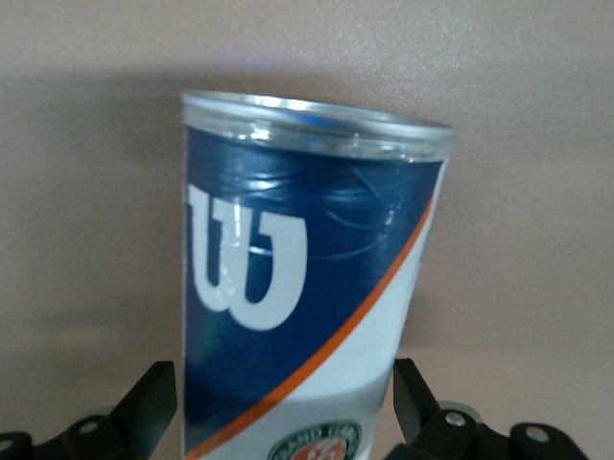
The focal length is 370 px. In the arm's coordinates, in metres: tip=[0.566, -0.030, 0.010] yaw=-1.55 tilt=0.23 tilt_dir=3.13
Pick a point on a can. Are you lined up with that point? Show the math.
Can: at (312, 195)
Spot straight below the gripper: (285, 354)
Offset right in the picture ≈ 0.013 m
Offset up in the picture ≈ 0.090 m
Picture right, in the arm's axes = (cos(yaw), sin(yaw)) = (cos(-1.55), sin(-1.55)) = (0.021, -1.000)
Picture up, in the arm's axes = (-sin(yaw), cos(yaw)) = (1.000, 0.021)
Move = offset right × picture right + offset up × picture up = 0.013 × (0.021, -1.000) + 0.090 × (1.000, 0.021) = (0.090, -0.011) m
Goal = tip + move = (0.566, -0.030) + (0.090, -0.011) = (0.656, -0.041) m
Distance to move = √(0.090² + (-0.011)²) = 0.091 m
Lined up (within 0.02 m)? 0.091 ≥ 0.02, so no
